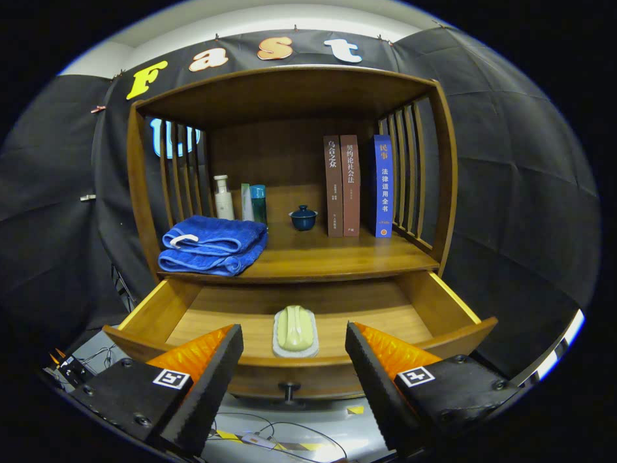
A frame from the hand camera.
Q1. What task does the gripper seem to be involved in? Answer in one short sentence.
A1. It seems to be putting an item into or taking it out of the open drawer.

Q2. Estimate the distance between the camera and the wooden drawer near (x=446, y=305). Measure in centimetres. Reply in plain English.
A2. The wooden drawer near (x=446, y=305) sits 25.8cm from the camera.

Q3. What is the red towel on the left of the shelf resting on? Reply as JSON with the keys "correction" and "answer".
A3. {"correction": "The towel is blue, not red.", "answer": "a wooden shelf"}

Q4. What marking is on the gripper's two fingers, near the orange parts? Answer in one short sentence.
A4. Each one has a black and white square marker on it.

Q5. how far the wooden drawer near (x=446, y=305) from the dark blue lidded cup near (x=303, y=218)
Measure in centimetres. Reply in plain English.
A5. distance from the wooden drawer near (x=446, y=305) to the dark blue lidded cup near (x=303, y=218) is roughly 38.9cm

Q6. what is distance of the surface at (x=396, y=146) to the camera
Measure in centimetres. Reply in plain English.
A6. The camera is separated from the surface at (x=396, y=146) by 46.4cm.

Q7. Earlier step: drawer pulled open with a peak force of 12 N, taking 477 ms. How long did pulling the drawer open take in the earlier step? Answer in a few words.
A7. It took 477 ms.

